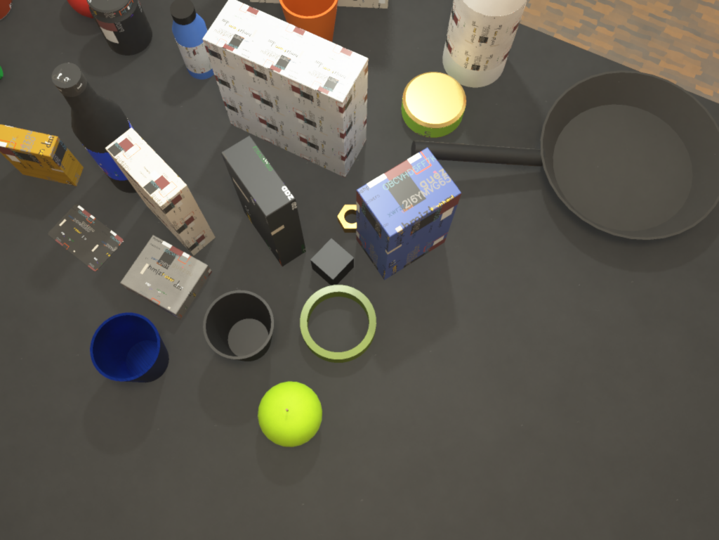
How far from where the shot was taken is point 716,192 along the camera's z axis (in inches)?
35.67

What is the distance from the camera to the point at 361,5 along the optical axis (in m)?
1.032

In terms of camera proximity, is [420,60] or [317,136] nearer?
[317,136]

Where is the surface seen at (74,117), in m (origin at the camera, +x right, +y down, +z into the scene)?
(-0.314, -0.169, 0.789)

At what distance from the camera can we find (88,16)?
100.0cm

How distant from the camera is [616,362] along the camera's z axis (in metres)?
0.880

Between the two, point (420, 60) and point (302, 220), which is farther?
point (420, 60)

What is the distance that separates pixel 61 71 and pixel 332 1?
383mm

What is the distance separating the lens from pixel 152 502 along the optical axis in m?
0.829

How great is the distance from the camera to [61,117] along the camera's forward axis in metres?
0.980

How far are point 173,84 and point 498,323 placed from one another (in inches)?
21.71

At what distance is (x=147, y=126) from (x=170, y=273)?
228 mm

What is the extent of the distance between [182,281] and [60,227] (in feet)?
0.628

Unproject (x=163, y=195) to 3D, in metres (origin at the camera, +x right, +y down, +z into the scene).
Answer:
(-0.211, -0.079, 0.767)

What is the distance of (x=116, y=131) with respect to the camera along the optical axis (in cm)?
81.6

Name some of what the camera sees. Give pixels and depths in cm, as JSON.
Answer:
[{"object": "box", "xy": [166, 277], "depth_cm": 88.2}, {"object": "bottle", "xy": [191, 39], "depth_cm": 91.3}]

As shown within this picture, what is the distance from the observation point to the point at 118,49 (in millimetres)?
992
